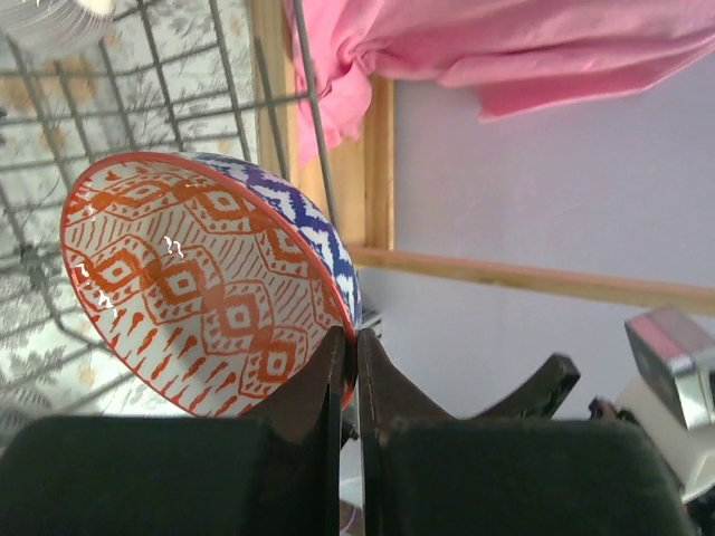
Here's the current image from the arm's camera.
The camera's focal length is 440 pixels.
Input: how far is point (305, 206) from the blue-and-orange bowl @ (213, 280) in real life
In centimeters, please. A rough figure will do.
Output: 7 centimetres
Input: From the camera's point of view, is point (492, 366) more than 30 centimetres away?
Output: Yes
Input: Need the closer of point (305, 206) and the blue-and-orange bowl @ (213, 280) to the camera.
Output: Point (305, 206)
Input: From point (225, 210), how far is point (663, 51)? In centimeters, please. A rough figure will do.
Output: 52 centimetres
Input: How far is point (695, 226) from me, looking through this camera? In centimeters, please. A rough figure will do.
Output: 50 centimetres
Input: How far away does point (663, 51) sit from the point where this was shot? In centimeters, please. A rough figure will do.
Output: 46 centimetres
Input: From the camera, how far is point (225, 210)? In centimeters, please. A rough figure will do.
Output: 17 centimetres
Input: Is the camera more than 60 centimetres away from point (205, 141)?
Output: No
